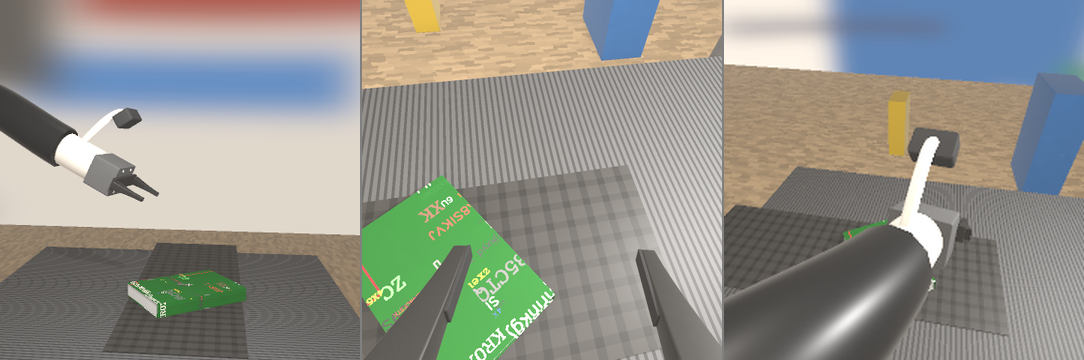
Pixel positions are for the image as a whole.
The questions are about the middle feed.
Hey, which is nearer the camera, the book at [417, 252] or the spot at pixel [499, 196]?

The book at [417, 252]

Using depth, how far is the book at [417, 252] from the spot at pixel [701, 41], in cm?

238.1 centimeters

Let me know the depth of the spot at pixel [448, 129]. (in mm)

450 millimeters

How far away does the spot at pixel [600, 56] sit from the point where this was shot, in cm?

190.6 centimeters

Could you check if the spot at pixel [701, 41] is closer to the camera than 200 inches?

Yes

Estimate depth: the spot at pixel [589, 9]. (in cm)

197.2 centimeters

